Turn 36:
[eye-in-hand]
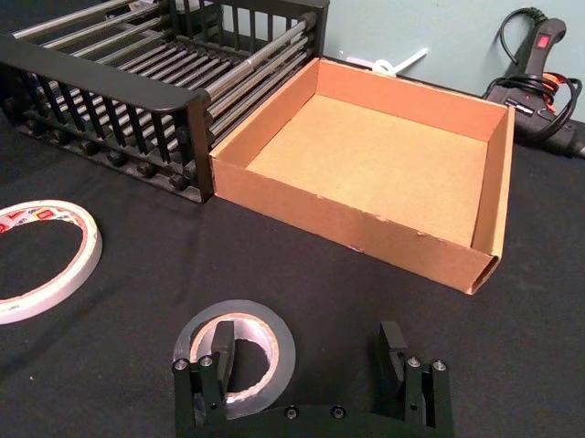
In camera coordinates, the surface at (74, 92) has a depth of 14in.
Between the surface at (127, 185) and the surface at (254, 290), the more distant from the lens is the surface at (127, 185).
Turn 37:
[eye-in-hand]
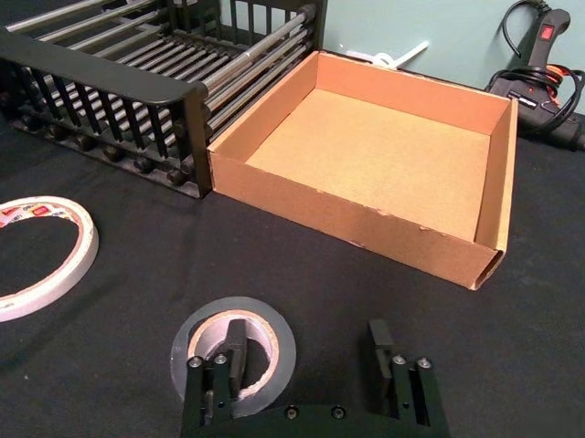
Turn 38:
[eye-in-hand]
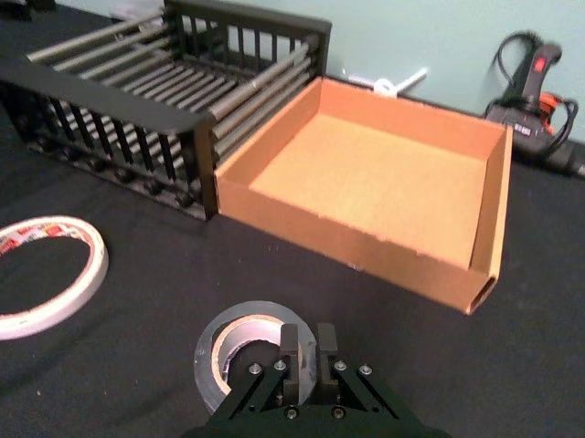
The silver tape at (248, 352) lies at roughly 8in from the camera.
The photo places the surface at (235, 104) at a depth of 11in.
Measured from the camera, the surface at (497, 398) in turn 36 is 7in away.
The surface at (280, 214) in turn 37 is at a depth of 10in.
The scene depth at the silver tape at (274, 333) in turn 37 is 7in.
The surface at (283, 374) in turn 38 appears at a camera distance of 6in.
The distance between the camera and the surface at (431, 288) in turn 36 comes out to 9in.
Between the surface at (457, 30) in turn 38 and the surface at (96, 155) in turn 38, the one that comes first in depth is the surface at (96, 155) in turn 38.
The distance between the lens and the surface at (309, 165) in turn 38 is 14in.
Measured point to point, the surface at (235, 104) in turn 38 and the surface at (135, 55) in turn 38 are 9in apart.
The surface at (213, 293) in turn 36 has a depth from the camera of 9in.
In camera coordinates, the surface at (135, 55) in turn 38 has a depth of 16in.
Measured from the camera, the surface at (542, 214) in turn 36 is 11in away.
